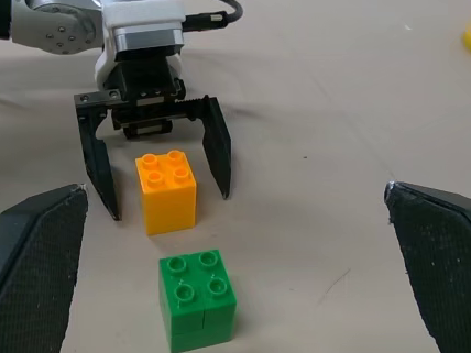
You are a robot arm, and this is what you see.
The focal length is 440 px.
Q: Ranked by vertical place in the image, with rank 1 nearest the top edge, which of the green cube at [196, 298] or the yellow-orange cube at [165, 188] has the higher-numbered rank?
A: the green cube
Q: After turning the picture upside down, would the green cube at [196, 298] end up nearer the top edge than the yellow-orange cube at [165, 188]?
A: yes
